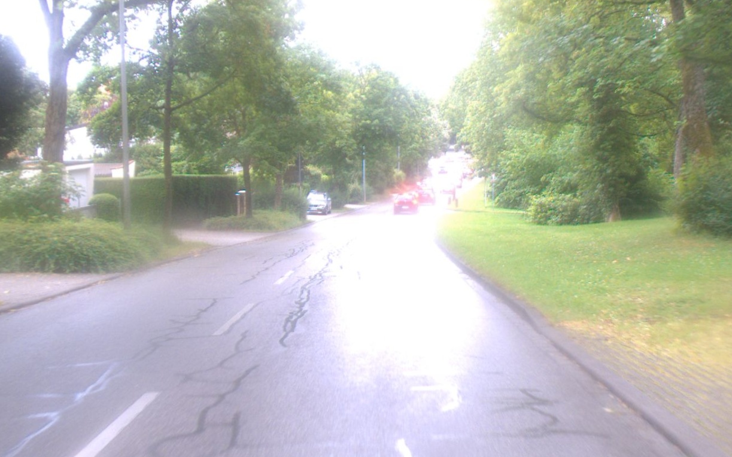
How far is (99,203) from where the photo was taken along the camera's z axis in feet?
126

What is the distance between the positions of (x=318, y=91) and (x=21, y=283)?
25752mm

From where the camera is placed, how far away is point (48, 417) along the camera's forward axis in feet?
21.5

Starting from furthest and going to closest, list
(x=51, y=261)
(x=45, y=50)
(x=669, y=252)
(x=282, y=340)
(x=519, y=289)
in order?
1. (x=45, y=50)
2. (x=51, y=261)
3. (x=669, y=252)
4. (x=519, y=289)
5. (x=282, y=340)

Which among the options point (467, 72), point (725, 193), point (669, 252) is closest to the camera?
point (669, 252)

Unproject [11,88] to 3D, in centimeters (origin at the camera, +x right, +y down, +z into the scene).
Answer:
(-1044, -394, 2858)

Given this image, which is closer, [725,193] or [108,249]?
[725,193]

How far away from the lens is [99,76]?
32.4 metres

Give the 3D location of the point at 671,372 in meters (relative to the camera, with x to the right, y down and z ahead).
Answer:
(2.55, 1.15, 8.06)

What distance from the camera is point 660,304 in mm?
11436

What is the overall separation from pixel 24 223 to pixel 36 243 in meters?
2.86

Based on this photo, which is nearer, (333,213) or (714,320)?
(714,320)

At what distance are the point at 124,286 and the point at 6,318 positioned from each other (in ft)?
13.9

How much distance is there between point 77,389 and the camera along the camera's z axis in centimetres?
763

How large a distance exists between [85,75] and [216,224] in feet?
49.5

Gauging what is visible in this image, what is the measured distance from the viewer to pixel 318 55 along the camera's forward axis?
41.9 meters

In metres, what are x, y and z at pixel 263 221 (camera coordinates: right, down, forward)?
(-5.03, -0.36, 47.48)

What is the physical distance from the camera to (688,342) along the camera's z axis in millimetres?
9550

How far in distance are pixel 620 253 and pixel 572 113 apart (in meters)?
26.3

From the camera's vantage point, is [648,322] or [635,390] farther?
[648,322]

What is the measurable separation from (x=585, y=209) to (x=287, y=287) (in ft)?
94.4

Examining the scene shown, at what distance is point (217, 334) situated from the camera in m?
10.3

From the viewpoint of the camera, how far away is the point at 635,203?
139 feet
